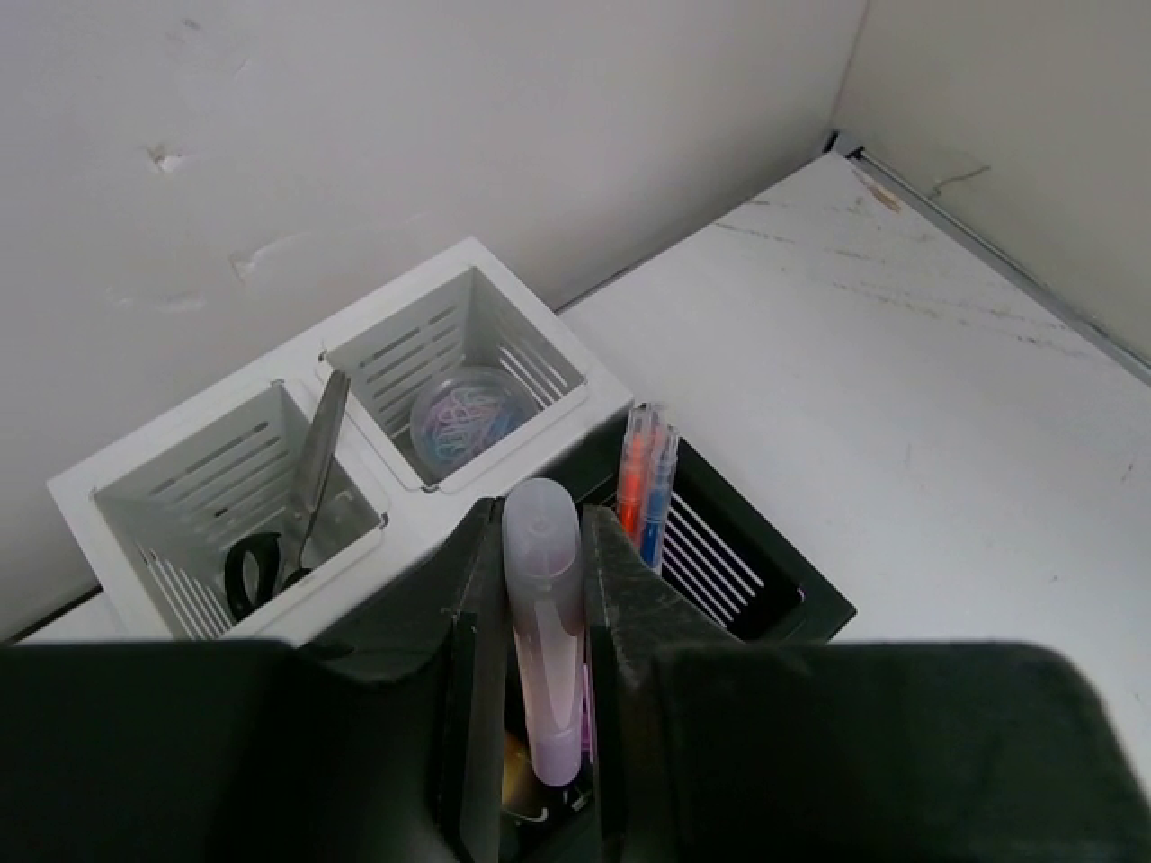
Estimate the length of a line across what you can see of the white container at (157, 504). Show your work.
Physical size ≈ 18.4 cm
Edges: (112, 598), (569, 331)
Size in pixels = √((569 − 112)² + (598 − 331)²) = 529 px
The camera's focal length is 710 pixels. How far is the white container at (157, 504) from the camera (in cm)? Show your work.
Depth = focal length × physical size ÷ size in pixels = 710 × 18.4 ÷ 529 = 24.7 cm
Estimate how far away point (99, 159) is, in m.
0.253
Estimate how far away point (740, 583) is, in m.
0.270
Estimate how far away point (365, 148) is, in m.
0.320
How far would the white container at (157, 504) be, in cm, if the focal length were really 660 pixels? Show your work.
Depth = focal length × physical size ÷ size in pixels = 660 × 18.4 ÷ 529 = 23.0 cm
